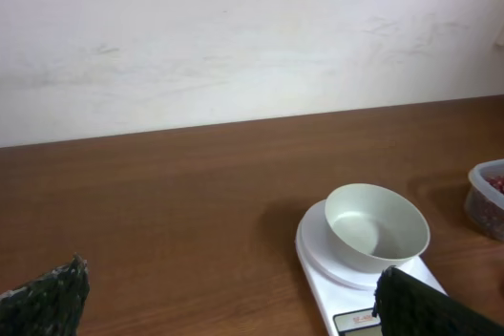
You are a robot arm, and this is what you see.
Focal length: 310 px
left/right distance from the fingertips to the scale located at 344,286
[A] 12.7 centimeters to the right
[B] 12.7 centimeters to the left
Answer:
A
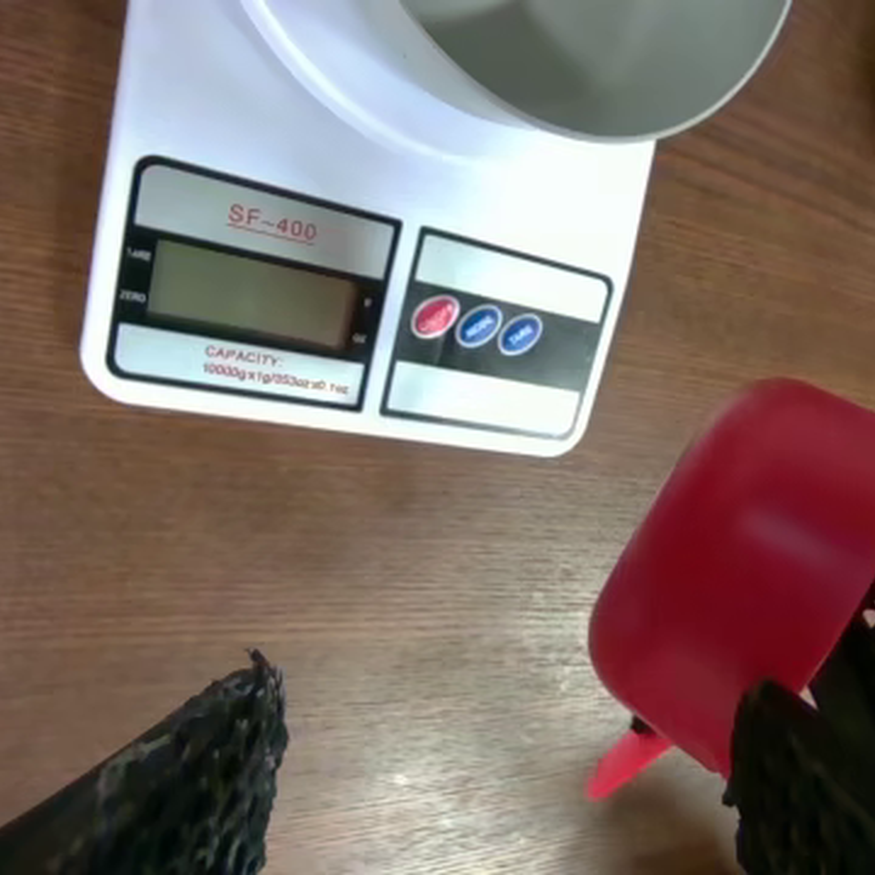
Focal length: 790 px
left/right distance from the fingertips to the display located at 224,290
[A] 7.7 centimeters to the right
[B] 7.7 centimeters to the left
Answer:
B
